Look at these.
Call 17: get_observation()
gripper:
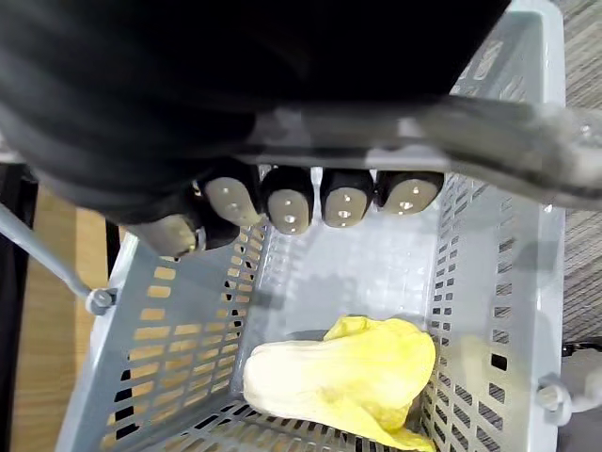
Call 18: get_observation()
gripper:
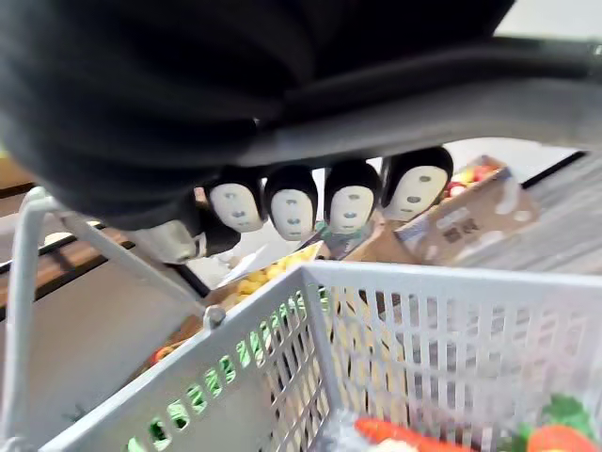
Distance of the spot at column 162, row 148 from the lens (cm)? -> 5.8
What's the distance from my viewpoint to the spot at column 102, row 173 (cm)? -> 6.0
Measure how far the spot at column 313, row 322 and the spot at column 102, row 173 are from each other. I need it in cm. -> 26.5
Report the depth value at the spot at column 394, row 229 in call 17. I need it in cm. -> 32.6
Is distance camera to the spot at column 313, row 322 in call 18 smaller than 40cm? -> Yes.
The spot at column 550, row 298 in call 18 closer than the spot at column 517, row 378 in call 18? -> Yes.
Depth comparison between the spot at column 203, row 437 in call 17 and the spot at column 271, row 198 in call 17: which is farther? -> spot at column 203, row 437 in call 17
